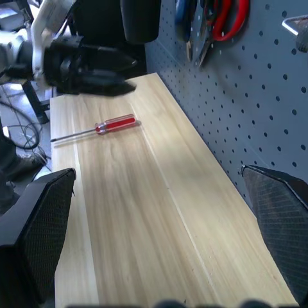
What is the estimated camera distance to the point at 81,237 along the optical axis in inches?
14.08

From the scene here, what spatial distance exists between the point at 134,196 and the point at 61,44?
0.240 metres

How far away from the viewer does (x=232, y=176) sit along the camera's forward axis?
0.393 m

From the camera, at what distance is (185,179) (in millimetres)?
413

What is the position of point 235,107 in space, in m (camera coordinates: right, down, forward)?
(0.103, -0.060, 0.332)

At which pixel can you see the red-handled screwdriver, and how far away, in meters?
[99, 127], 0.508 meters

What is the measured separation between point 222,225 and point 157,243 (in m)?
0.093

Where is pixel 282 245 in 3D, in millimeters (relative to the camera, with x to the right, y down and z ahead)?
(40, 29, 81)

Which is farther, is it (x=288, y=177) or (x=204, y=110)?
(x=204, y=110)

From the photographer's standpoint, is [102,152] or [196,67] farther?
[102,152]

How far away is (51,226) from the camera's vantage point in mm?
76

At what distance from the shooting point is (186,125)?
503 mm

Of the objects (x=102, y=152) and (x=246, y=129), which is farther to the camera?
(x=102, y=152)

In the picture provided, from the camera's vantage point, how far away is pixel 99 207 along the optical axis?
0.390 metres

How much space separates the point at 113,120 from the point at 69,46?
24.6 centimetres

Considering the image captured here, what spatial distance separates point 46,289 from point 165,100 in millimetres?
528

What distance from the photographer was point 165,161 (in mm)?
443

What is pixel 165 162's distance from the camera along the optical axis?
44.1 centimetres
